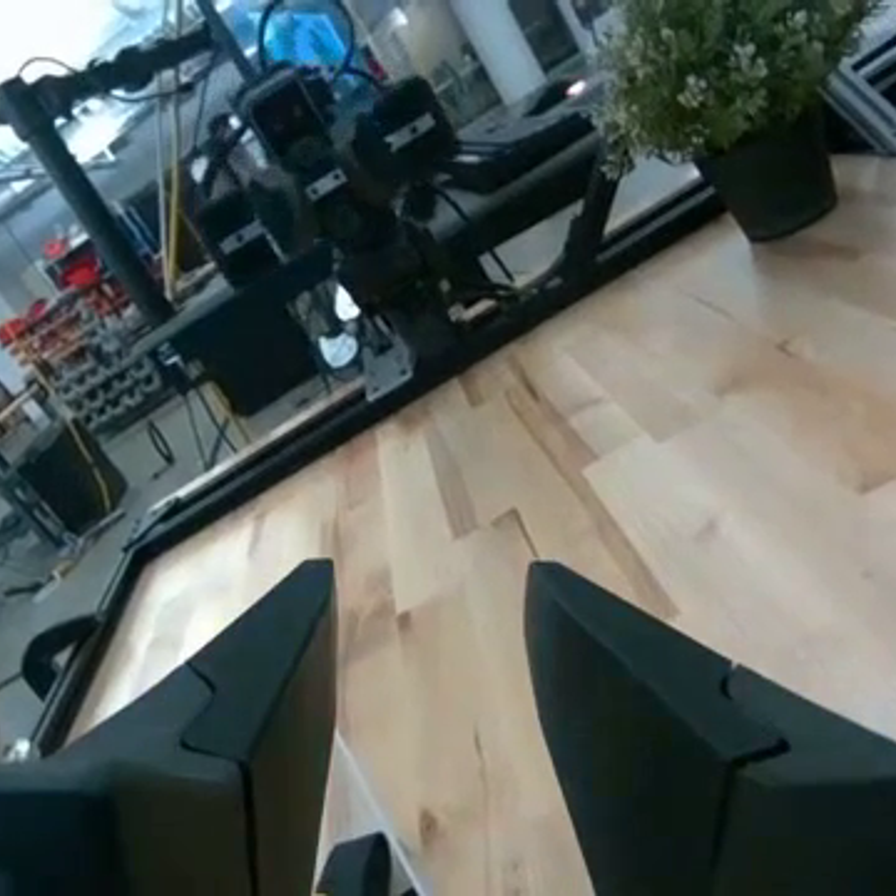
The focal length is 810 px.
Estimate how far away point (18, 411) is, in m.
4.344
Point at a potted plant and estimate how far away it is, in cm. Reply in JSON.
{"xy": [720, 63], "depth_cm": 51.8}
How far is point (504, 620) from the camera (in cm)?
31.9
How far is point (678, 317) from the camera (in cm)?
54.3
